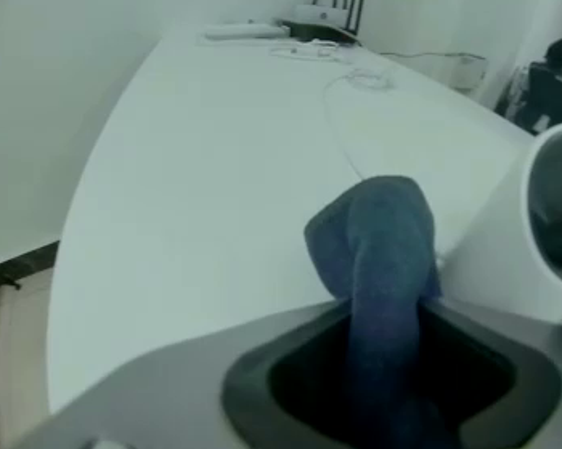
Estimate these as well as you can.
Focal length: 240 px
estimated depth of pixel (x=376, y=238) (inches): 3.8
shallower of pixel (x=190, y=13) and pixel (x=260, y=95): pixel (x=260, y=95)
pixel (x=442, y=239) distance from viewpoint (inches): 5.6
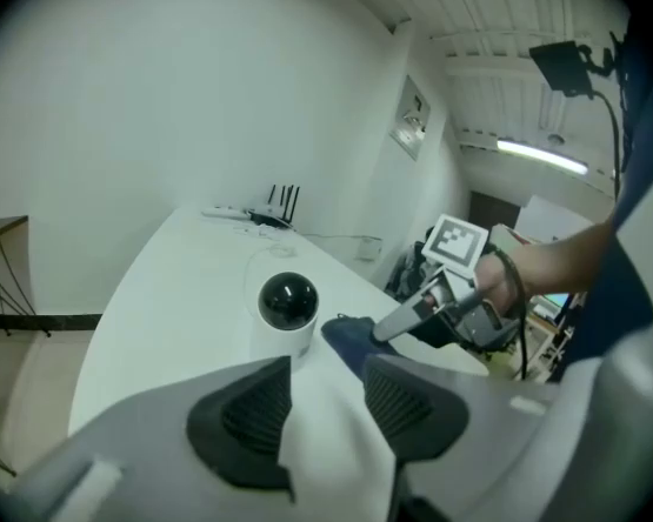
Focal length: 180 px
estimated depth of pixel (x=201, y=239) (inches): 18.3
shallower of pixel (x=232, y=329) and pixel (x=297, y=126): pixel (x=232, y=329)
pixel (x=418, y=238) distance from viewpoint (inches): 91.3
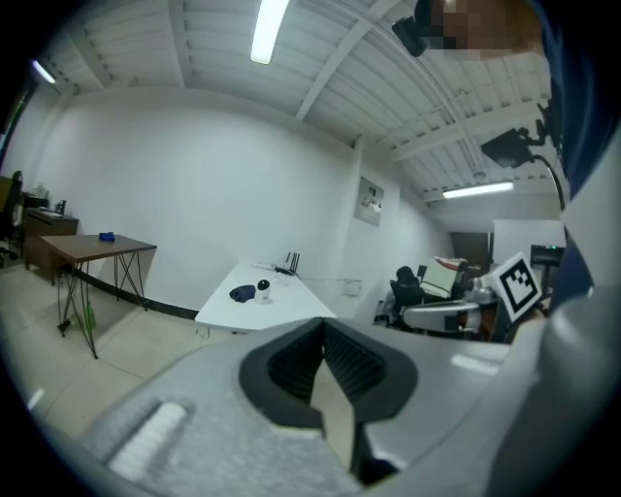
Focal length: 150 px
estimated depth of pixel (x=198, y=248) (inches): 47.8
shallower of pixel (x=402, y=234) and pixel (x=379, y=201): pixel (x=379, y=201)
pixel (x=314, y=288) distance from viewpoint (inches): 66.4
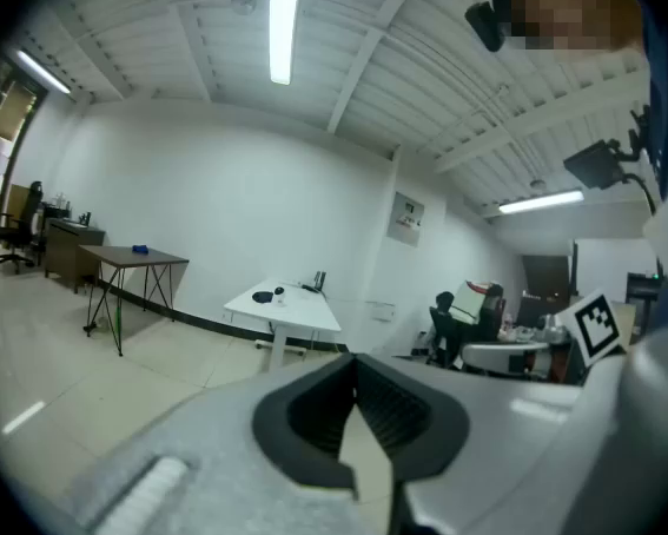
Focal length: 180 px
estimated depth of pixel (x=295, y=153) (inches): 70.0
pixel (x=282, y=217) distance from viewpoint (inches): 71.4
